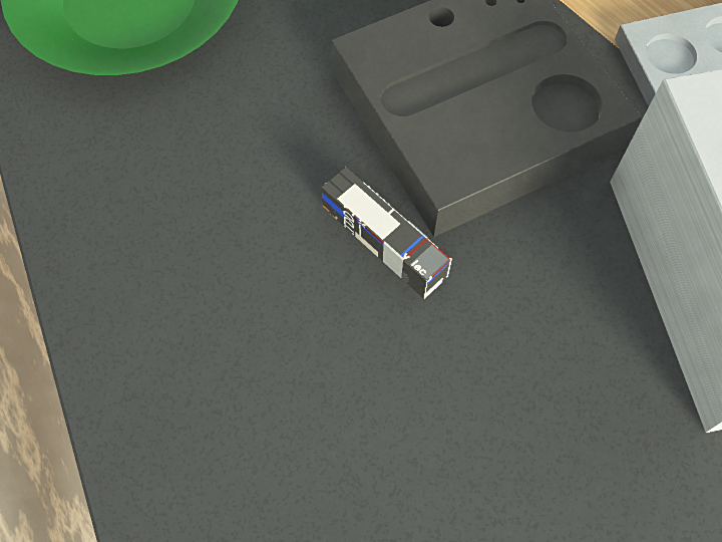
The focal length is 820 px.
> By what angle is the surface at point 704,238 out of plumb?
0°.
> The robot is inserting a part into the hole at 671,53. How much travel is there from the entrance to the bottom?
0.005 m.
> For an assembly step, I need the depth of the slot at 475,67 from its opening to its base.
0.004 m.
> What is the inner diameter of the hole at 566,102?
0.040 m.
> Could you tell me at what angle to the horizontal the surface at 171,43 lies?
27°.
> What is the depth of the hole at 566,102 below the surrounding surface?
0.008 m.
